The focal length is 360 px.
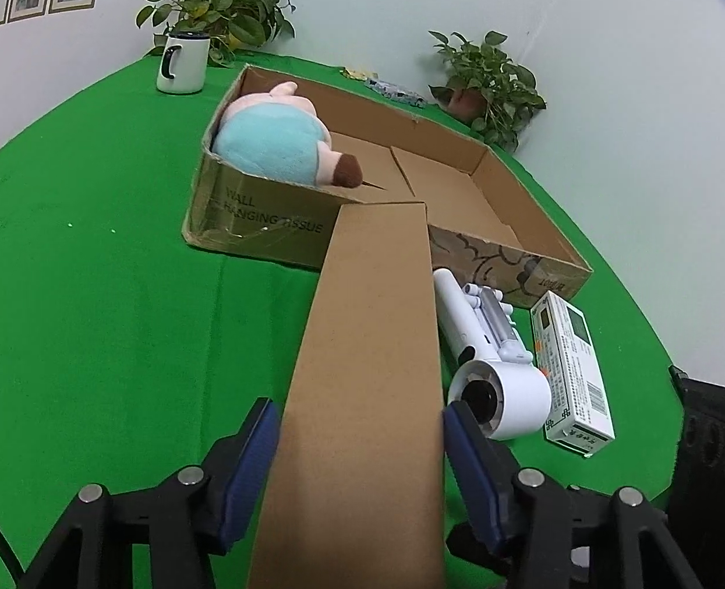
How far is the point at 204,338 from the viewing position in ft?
0.672

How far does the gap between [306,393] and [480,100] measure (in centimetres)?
122.6

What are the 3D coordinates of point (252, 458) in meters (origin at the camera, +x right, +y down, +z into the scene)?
(-0.029, 0.043, 0.084)

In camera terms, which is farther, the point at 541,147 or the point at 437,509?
the point at 541,147

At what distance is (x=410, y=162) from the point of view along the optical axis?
542 millimetres

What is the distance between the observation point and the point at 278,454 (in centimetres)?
11.0

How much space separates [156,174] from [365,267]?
0.851ft

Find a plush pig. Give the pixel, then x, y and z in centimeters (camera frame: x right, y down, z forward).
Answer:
(276, 141), at (-5.9, -10.5, 22.5)

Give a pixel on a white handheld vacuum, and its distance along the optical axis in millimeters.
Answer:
[497,369], 217 millimeters

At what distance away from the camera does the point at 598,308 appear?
501 mm

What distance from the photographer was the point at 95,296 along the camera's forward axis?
0.188 meters

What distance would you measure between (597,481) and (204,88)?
800mm

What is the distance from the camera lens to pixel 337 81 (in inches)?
35.77

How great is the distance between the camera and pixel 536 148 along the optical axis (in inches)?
40.37

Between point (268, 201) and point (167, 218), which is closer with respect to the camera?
point (268, 201)

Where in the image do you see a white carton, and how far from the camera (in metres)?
(573, 369), 0.277 metres

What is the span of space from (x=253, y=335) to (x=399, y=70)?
4.208 ft

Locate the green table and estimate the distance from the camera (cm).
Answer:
[66,287], 18.1 cm

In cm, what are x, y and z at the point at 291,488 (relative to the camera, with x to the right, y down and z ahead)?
(-2.2, 6.1, 9.9)

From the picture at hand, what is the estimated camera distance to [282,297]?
0.830ft

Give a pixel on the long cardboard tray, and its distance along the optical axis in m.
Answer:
[366, 404], 0.124 m

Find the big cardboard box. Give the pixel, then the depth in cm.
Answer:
(264, 223), 24.3 cm

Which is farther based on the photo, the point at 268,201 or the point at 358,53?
the point at 358,53
